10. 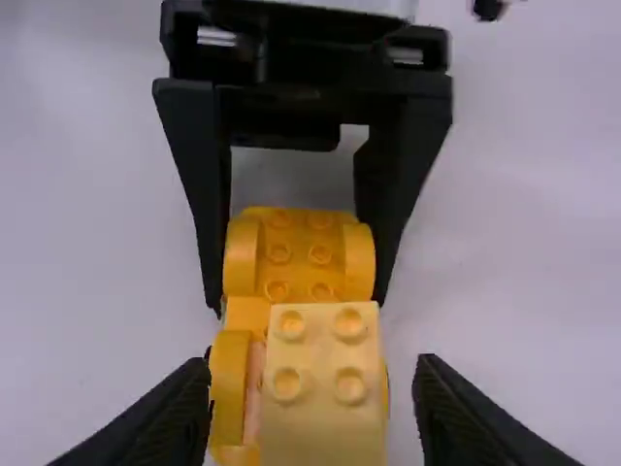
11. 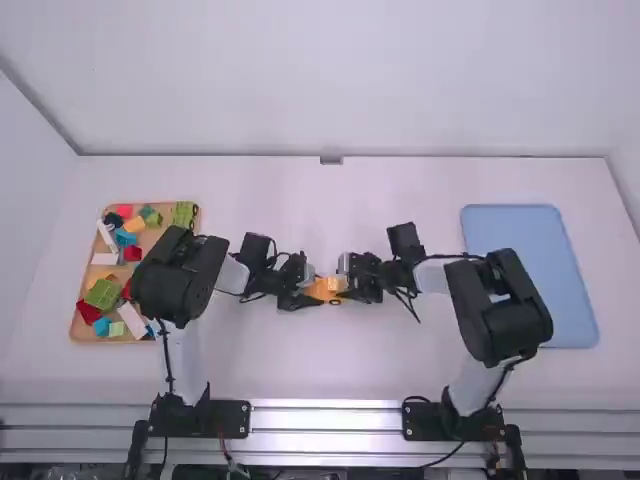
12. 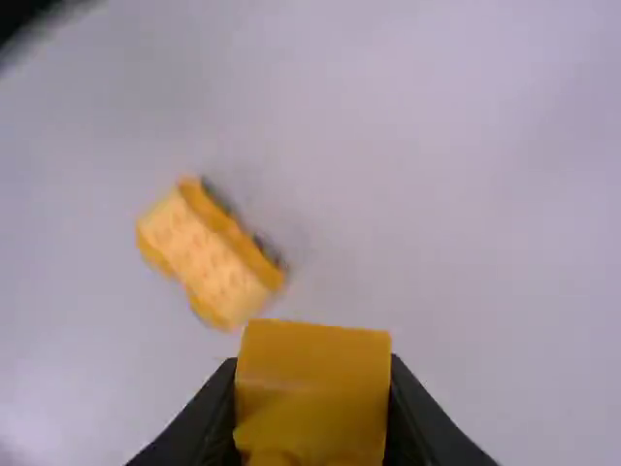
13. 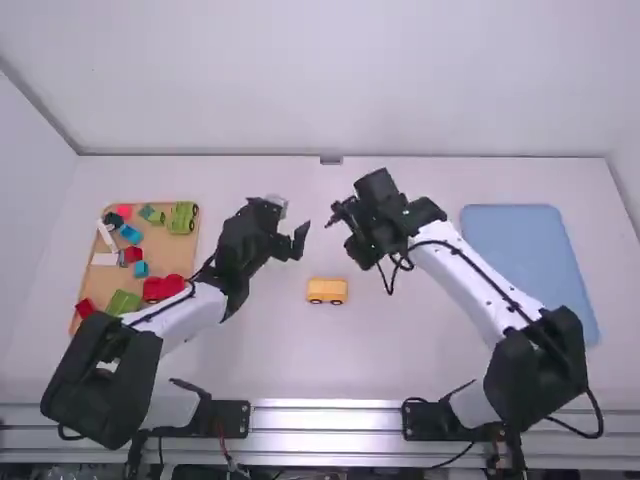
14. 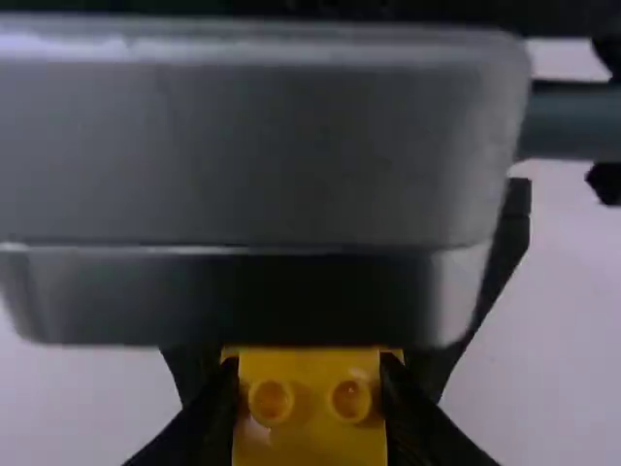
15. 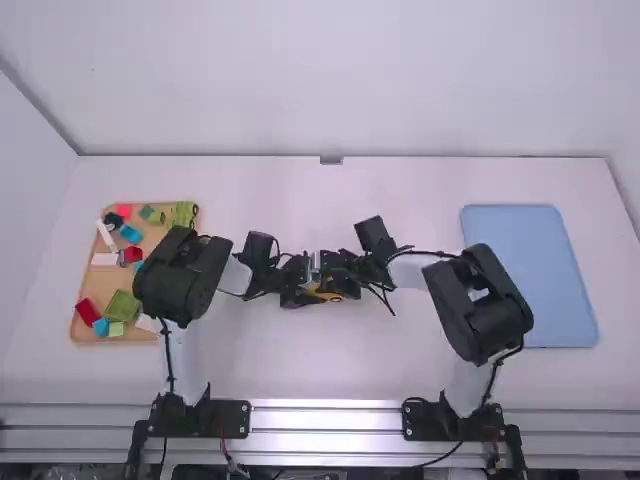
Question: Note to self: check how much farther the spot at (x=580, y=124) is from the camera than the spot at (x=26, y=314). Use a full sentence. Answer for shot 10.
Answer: The depth of the spot at (x=580, y=124) minus the depth of the spot at (x=26, y=314) comes out to 0.083 m.

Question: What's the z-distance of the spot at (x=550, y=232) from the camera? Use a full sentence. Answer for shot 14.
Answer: The distance between the lens and the spot at (x=550, y=232) is 0.162 m.

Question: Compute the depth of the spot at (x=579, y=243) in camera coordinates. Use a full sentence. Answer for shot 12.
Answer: Seen from the camera, the spot at (x=579, y=243) lies at a depth of 0.262 m.

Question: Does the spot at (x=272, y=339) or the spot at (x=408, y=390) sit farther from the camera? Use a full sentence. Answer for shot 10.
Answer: Of the spot at (x=272, y=339) and the spot at (x=408, y=390), the more distant from the viewpoint is the spot at (x=408, y=390).

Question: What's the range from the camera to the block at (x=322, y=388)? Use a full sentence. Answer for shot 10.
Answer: The camera is separated from the block at (x=322, y=388) by 0.103 m.

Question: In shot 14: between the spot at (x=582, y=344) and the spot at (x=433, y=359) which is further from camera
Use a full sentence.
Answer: As for the spot at (x=582, y=344) and the spot at (x=433, y=359), the farther away is the spot at (x=582, y=344).

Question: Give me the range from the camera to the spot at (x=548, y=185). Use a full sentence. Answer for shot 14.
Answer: Seen from the camera, the spot at (x=548, y=185) lies at a depth of 0.171 m.

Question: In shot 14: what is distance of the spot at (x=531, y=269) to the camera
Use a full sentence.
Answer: The spot at (x=531, y=269) appears at a camera distance of 0.155 m.

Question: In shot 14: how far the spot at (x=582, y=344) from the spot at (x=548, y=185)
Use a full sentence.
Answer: The distance of the spot at (x=582, y=344) from the spot at (x=548, y=185) is about 0.070 m.

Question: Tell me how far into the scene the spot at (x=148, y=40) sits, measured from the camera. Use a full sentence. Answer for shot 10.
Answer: The spot at (x=148, y=40) appears at a camera distance of 0.262 m.

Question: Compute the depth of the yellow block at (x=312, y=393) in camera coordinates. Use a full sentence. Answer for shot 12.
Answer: Relative to the camera, the yellow block at (x=312, y=393) sits at a depth of 0.075 m.

